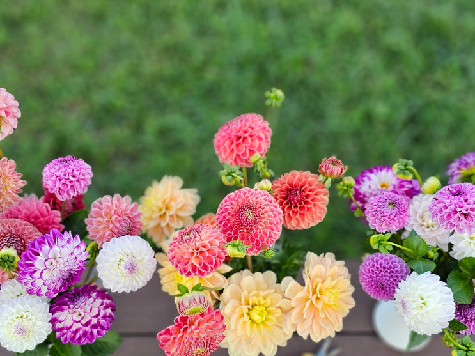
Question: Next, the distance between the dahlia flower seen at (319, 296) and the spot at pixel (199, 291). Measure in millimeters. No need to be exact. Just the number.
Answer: 145

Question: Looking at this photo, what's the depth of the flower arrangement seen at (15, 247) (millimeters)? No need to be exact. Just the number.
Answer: 773

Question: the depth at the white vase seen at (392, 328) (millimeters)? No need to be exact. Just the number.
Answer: 1051

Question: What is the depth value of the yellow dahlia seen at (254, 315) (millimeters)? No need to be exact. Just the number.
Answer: 784

